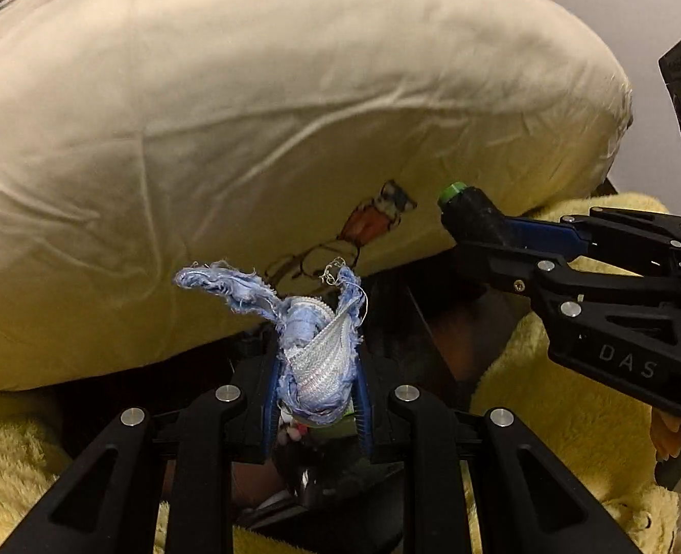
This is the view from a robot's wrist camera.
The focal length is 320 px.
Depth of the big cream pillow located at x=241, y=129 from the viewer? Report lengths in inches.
roughly 3.9 inches
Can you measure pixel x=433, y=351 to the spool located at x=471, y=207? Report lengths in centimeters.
roughly 20.8 centimeters
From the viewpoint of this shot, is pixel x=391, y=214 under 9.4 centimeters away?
no
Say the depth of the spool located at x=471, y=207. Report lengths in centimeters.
roughly 13.4 centimeters
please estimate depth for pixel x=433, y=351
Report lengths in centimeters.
roughly 30.9 centimeters
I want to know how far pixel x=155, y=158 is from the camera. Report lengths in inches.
roughly 3.5 inches
